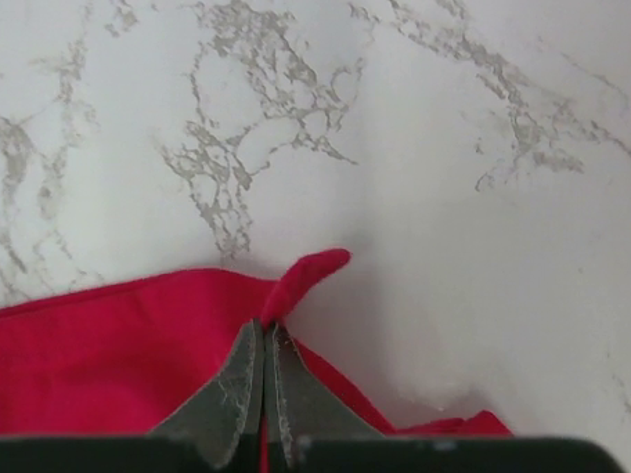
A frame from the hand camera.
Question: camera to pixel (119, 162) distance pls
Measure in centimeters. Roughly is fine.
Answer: 20 centimeters

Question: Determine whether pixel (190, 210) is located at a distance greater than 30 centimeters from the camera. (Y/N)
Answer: N

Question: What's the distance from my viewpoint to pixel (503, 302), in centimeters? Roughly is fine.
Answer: 18 centimeters

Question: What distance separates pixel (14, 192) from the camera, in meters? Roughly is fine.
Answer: 0.20 meters

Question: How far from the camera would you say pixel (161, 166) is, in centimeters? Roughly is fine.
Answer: 19 centimeters

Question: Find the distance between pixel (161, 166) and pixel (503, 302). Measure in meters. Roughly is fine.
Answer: 0.13 meters

